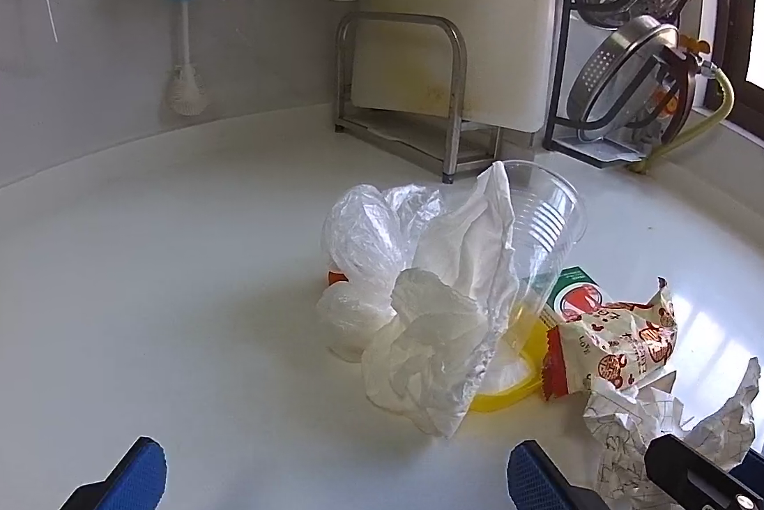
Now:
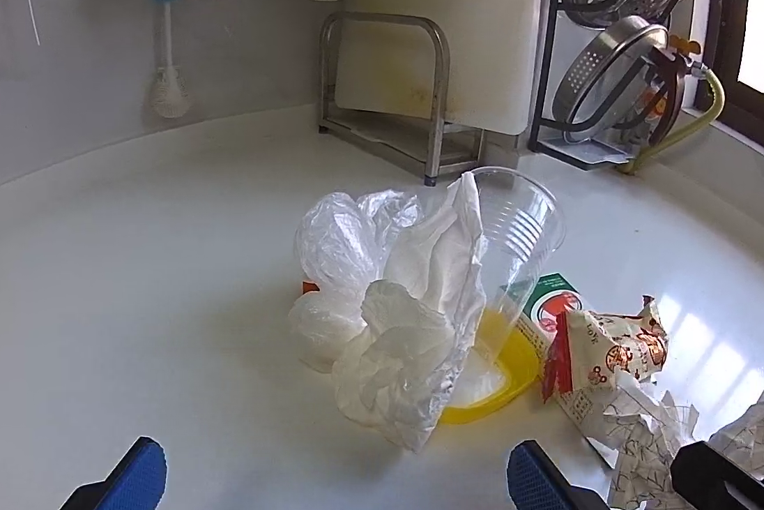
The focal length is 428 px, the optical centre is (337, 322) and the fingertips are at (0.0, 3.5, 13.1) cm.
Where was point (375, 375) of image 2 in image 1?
[405, 363]
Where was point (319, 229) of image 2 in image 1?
[348, 219]
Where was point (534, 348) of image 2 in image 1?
[556, 339]
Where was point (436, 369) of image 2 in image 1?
[474, 351]
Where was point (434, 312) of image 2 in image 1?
[466, 298]
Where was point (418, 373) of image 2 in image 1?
[450, 359]
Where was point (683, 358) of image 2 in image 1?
[695, 355]
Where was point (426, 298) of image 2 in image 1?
[457, 285]
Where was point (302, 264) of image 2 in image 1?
[332, 254]
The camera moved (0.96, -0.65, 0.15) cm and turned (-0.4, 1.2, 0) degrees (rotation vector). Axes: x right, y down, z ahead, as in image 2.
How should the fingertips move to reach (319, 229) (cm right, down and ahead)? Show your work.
Match in image 1: (348, 219)
Lens distortion: small
Without the rotation = (348, 219) rotated by (0.4, -1.2, 0) degrees = (339, 216)
Parallax in x = 339 − 319 = 20 px
Pixels from centre = 339 − 337 = 2 px
Depth = (focal length × move right − pixels from centre × move ahead) ÷ parallax = (428 × 0.96 − 2 × 0.15) ÷ 20 = (410.88 − 0.3) ÷ 20 = 410.58 ÷ 20 = 20.5 cm
Right of the camera = (x − centre x) × depth ÷ focal length = (319 − 337) × 20.5 ÷ 428 = -0.9 cm
Down from the camera = (y − centre y) × depth ÷ focal length = (229 − 322) × 20.5 ÷ 428 = -4.5 cm
From the fingertips = (right, down, depth) − fingertips = (-0.9, -4.5, 20.5) − (0.0, 3.5, 13.1) = (-0.9, -8.0, 7.4) cm
Would the fingertips close on that exact spot? no
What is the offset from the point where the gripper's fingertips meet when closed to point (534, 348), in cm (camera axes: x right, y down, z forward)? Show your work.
Match in image 1: (556, 339)
Lens distortion: too large to triangulate
Depth ≈ 21.4 cm
Right of the camera ≈ 10.7 cm
Down from the camera ≈ 1.4 cm
From the fingertips = (right, down, depth) − fingertips = (10.7, 1.4, 21.4) − (0.0, 3.5, 13.1) = (10.7, -2.1, 8.3) cm
Would the fingertips close on that exact spot? no
